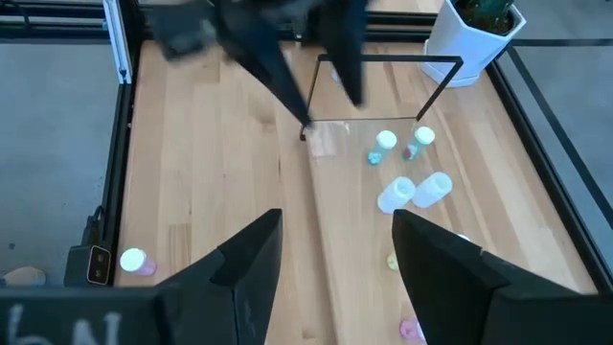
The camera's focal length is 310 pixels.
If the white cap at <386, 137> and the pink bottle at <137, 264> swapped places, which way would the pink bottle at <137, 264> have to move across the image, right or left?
right
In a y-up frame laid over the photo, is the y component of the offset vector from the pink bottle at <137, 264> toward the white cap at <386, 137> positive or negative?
positive
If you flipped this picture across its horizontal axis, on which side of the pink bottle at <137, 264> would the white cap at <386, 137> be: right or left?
right
